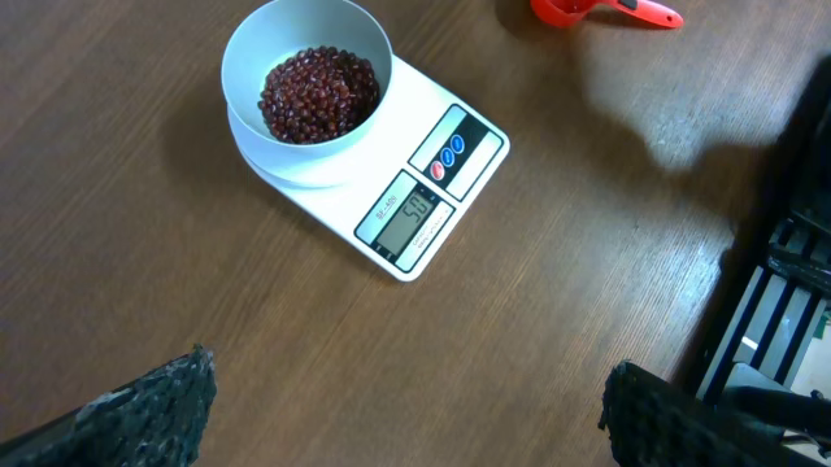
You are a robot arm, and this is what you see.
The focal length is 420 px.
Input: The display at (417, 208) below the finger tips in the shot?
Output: Nope
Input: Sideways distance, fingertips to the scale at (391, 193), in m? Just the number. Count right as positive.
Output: -0.020
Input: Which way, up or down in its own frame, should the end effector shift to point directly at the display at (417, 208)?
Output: down
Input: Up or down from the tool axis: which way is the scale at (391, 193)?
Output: down
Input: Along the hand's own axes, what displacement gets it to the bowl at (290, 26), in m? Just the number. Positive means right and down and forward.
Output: (-0.097, -0.074, 0.289)
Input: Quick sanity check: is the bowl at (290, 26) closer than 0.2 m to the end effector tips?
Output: Nope
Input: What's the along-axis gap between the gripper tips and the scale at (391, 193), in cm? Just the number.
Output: 25.2
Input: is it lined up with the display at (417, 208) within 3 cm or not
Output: Nope
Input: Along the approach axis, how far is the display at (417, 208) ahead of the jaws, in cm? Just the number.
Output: 24.8
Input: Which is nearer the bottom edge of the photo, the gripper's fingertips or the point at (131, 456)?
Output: The point at (131, 456)
